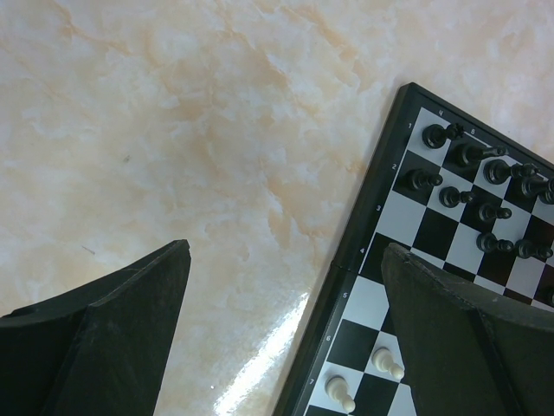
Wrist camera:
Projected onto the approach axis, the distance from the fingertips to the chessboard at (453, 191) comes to 0.09 meters.
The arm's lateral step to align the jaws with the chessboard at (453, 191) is 0.12 meters right.
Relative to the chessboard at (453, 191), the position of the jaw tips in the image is lower.
